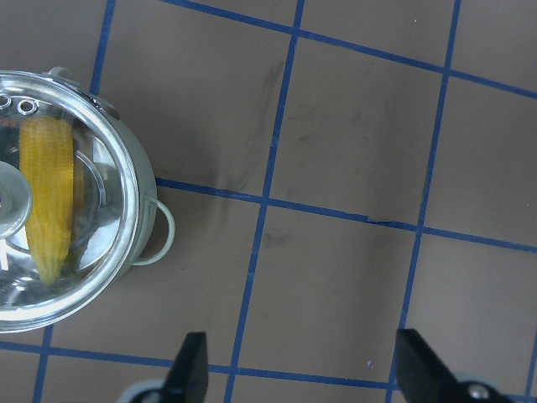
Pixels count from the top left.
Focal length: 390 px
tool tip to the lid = 363mm
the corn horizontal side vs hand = left
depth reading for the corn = 401mm
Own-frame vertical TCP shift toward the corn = up
